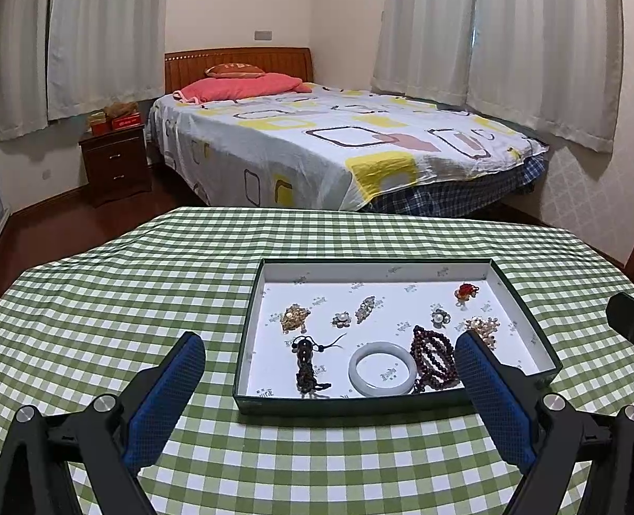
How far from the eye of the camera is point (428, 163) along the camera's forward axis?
79.9 cm

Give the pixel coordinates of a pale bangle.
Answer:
(383,369)

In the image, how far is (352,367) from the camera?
12.17 inches

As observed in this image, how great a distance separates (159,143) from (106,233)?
2.407 feet

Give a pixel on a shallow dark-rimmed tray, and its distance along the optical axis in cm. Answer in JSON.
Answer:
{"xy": [397, 405], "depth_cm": 25.9}

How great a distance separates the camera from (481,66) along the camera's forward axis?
1.479 meters

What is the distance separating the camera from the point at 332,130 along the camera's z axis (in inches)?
36.73

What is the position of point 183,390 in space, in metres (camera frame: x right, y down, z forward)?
(-0.046, 0.045, 0.097)

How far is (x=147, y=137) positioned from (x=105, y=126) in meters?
0.401

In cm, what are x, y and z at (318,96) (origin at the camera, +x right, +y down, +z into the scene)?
(0.4, -104.9, 192.5)

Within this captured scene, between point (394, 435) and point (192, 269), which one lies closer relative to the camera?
point (394, 435)

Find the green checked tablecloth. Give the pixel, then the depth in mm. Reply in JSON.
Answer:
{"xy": [121, 308], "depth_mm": 377}

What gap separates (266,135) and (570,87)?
1.541 meters

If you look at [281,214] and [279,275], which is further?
[281,214]

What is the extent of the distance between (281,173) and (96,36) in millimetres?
2019

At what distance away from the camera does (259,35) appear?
2.292m

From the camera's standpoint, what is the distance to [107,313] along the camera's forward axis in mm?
365

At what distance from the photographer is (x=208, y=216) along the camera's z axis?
2.101 ft

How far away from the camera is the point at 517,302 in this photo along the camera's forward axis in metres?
0.354

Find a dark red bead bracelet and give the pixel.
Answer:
(431,357)

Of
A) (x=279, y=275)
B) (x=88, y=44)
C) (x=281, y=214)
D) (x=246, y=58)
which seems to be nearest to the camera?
(x=279, y=275)

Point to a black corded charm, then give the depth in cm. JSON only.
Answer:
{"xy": [306, 363], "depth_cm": 31.7}
